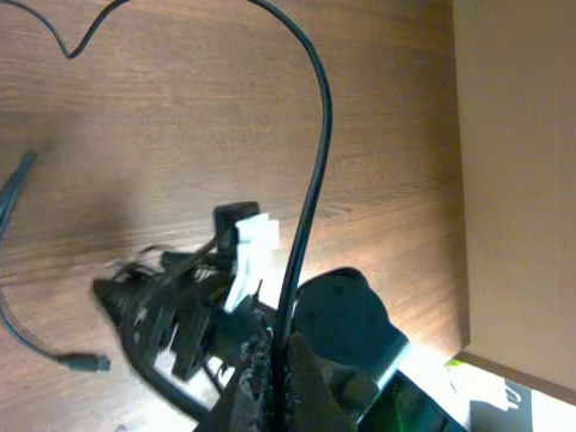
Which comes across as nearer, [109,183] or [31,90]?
[31,90]

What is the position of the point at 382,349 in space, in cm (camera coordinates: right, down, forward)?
(5.3, 7.6, 22.0)

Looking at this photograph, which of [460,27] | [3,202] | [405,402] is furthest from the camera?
[460,27]

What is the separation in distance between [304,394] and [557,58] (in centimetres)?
84.7

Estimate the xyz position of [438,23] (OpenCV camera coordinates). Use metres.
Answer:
(0.305, -0.391, 0.787)

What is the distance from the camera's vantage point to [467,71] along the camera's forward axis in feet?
2.678

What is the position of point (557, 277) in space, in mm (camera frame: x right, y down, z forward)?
(522, 120, 750)

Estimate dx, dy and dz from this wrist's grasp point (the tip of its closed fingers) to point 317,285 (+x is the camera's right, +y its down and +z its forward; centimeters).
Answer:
(1.9, 0.9, 14.7)

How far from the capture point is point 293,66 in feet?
1.818

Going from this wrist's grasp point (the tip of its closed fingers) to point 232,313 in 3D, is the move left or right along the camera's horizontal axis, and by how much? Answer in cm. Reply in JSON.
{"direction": "left", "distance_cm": 4.1}

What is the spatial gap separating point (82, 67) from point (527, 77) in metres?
0.753

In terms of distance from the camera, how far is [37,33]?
0.363 m

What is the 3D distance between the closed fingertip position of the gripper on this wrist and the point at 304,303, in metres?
0.141

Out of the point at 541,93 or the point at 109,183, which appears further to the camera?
the point at 541,93

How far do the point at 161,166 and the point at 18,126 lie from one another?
13.7cm

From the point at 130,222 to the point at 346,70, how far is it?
1.341 feet

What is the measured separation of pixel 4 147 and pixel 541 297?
2.974ft

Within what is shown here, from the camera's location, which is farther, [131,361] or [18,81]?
[18,81]

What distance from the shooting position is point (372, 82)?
26.06 inches

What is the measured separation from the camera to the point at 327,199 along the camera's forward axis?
603 millimetres

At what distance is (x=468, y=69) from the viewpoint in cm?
81.4

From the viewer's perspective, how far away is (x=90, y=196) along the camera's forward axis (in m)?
0.395

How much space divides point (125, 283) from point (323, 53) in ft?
1.499

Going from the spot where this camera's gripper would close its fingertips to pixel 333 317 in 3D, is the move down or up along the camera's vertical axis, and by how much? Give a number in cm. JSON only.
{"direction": "down", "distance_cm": 2.6}

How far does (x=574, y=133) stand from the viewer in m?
0.691

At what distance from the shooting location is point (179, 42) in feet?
1.472

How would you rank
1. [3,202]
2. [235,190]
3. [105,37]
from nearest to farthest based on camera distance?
[3,202], [105,37], [235,190]
